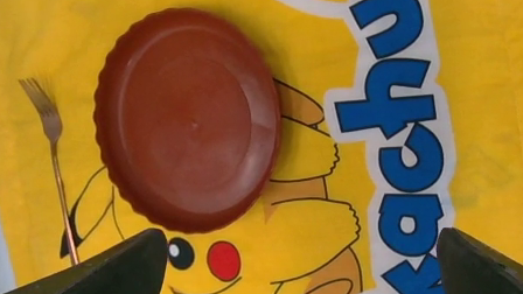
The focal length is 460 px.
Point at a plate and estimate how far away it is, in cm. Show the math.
Pixel: (188, 111)
Endpoints: (186, 8), (186, 232)
Span in pixels = 232 - 8 = 224 px
Real span ≈ 17.5 cm
Depth = focal length × real span / span in pixels = 460 × 17.5 / 224 = 35.9 cm
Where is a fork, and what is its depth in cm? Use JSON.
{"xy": [48, 111], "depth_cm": 42.7}
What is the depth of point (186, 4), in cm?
35.5
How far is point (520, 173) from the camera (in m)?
0.289
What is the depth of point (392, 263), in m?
0.331
